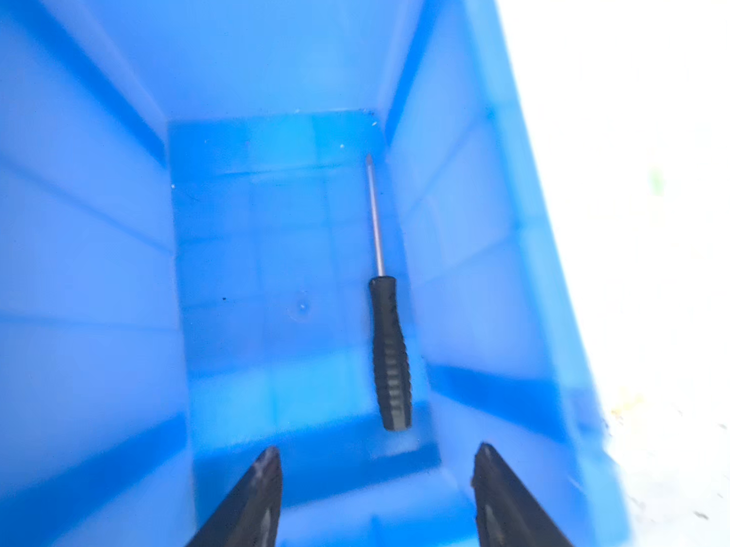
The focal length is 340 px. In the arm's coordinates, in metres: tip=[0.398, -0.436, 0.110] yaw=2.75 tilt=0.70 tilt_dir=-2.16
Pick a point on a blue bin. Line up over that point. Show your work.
Blue bin: pixel (144, 265)
Where the gripper would land: (351, 416)
Offset right in the picture ~ -0.094 m
Offset up in the picture ~ 0.067 m
Picture right, in the arm's axes = (cos(yaw), sin(yaw)) = (cos(2.75), sin(2.75)) = (-0.924, 0.382)
Picture up, in the arm's axes = (-sin(yaw), cos(yaw)) = (-0.382, -0.924)
Move = offset right * picture right + offset up * picture up = -0.094 * (-0.924, 0.382) + 0.067 * (-0.382, -0.924) = (0.061, -0.098) m
Goal = tip + move = (0.398, -0.436) + (0.061, -0.098) = (0.459, -0.534) m
Distance to move = sqrt(0.061**2 + (-0.098)**2) = 0.115 m
Lined up before moving (within 0.02 m)? 0.115 >= 0.02, so no
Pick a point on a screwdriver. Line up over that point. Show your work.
Screwdriver: pixel (390, 358)
Where the gripper would land: (351, 416)
Offset right in the picture ~ 0.020 m
Offset up in the picture ~ 0.029 m
Picture right, in the arm's axes = (cos(yaw), sin(yaw)) = (cos(2.75), sin(2.75)) = (-0.924, 0.382)
Picture up, in the arm's axes = (-sin(yaw), cos(yaw)) = (-0.382, -0.924)
Move = offset right * picture right + offset up * picture up = 0.020 * (-0.924, 0.382) + 0.029 * (-0.382, -0.924) = (-0.030, -0.019) m
Goal = tip + move = (0.398, -0.436) + (-0.030, -0.019) = (0.368, -0.455) m
Distance to move = sqrt((-0.030)**2 + (-0.019)**2) = 0.036 m
Lined up before moving (within 0.02 m)? 0.036 >= 0.02, so no
